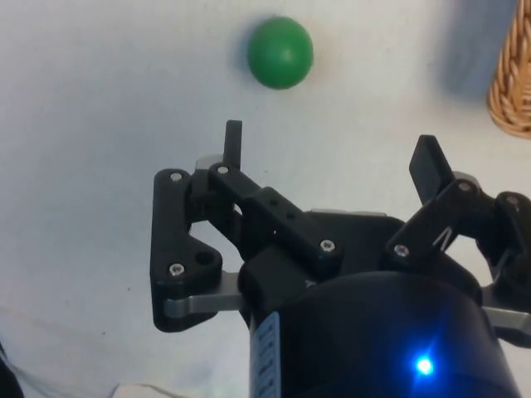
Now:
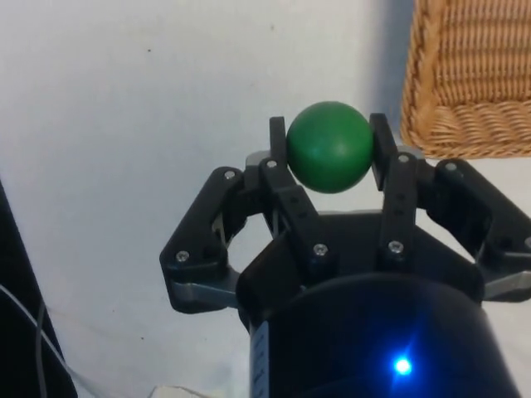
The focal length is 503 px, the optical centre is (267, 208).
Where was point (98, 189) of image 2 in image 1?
[45, 154]
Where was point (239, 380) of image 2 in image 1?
[220, 380]
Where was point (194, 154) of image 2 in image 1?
[182, 113]
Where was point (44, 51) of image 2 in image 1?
out of view
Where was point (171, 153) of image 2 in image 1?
[149, 110]
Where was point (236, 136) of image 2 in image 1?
[243, 90]
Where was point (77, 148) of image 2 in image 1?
[14, 96]
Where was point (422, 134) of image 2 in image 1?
[516, 103]
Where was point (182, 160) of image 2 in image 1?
[165, 120]
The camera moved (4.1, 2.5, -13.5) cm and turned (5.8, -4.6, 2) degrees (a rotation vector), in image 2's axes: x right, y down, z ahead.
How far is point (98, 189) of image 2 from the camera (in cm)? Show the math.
Same point in image 1: (45, 154)
Lens distortion: small
Without the rotation = (45, 154) rotated by (-5.8, 4.6, -2) degrees = (92, 213)
Parallax in y = 213 − 189 = 24 px
Pixels from centre = 213 − 208 = 5 px
Depth = (focal length × move down − pixels from centre × move ahead) / parallax = (503 × 2.5 − 5 × (-13.5)) / 24 = (1257.5 − (-67.5)) / 24 = 1325 / 24 = 55.2 cm
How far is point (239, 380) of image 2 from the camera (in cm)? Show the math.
Same point in image 1: (220, 380)
Lens distortion: small
Without the rotation = (220, 380) rotated by (-5.8, 4.6, -2) degrees = (267, 439)
Parallax in y = 439 − 380 = 59 px
Pixels from centre = 439 − 208 = 231 px
Depth = (focal length × move down − pixels from centre × move ahead) / parallax = (503 × 2.5 − 231 × (-13.5)) / 59 = (1257.5 − (-3118.5)) / 59 = 4376 / 59 = 74.2 cm
